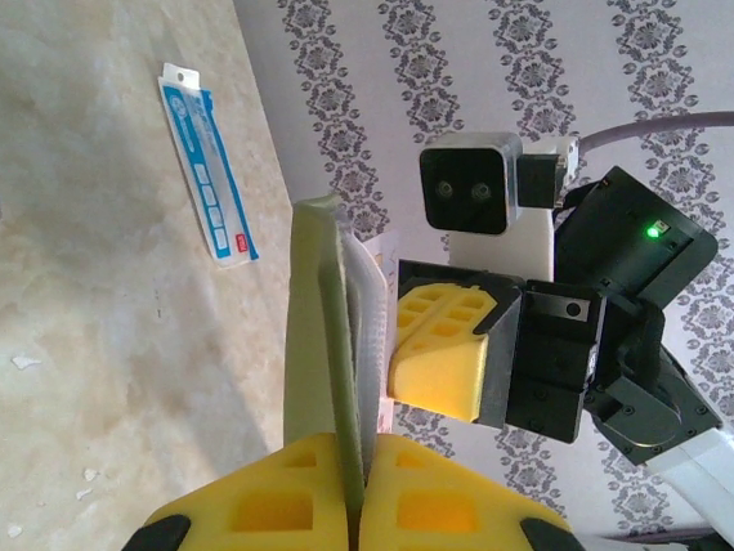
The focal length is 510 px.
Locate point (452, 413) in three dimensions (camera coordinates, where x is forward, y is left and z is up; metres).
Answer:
(0.184, -0.031, -0.050)

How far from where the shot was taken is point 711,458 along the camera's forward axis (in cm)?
32.2

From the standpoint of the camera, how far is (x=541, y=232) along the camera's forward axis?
9.10 inches

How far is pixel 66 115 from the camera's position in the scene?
318 mm

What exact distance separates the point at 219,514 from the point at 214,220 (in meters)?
0.417

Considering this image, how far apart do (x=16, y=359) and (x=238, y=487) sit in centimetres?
23.4

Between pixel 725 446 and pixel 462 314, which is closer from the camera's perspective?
pixel 462 314

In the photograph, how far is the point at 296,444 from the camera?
0.086 metres

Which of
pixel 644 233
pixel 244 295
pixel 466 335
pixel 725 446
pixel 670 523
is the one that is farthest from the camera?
pixel 670 523

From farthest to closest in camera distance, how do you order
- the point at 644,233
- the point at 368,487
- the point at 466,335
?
the point at 644,233, the point at 466,335, the point at 368,487

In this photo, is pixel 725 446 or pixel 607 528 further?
pixel 607 528

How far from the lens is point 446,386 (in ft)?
0.594

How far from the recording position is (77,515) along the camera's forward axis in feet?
0.839

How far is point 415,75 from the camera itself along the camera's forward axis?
68.5cm

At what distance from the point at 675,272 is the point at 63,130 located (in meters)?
0.372

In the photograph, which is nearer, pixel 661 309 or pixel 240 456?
pixel 661 309

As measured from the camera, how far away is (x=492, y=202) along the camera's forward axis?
224 mm

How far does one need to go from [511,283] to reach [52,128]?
28.7 cm

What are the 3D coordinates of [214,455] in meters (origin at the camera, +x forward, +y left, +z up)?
(0.377, 0.116, -0.136)

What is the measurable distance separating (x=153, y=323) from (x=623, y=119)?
0.596 m

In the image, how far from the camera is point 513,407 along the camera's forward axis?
0.759 ft

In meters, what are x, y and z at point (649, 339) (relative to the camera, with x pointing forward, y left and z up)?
(0.286, -0.158, -0.036)

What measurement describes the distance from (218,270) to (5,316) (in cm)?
21.1
